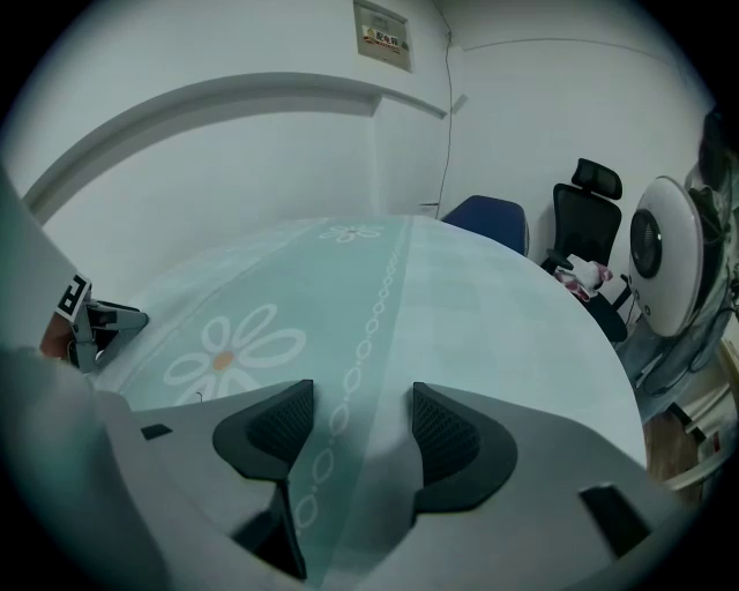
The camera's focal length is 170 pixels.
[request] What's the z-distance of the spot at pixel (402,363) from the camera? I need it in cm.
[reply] Approx. 11.8 cm
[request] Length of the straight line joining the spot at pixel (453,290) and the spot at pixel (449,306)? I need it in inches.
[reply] Approx. 1.2 in
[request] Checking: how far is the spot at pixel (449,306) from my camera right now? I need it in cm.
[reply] Approx. 16.2 cm
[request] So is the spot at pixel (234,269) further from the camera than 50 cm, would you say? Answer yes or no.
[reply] No
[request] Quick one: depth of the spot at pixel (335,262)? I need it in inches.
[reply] Approx. 10.3 in
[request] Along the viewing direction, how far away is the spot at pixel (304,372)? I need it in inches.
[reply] Approx. 4.6 in
